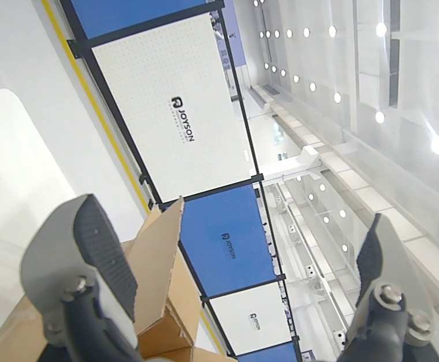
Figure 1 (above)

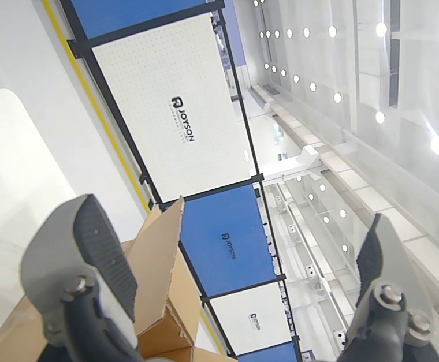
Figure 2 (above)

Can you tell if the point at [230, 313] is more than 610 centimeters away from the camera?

No.

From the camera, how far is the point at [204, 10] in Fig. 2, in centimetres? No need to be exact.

211

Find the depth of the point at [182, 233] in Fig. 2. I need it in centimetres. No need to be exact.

303

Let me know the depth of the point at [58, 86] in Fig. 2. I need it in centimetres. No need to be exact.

187

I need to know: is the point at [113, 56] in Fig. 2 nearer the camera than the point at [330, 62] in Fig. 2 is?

Yes.

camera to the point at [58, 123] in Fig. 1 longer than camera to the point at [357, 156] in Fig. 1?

No.

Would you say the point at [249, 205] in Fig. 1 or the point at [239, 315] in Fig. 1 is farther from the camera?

point at [239, 315] in Fig. 1

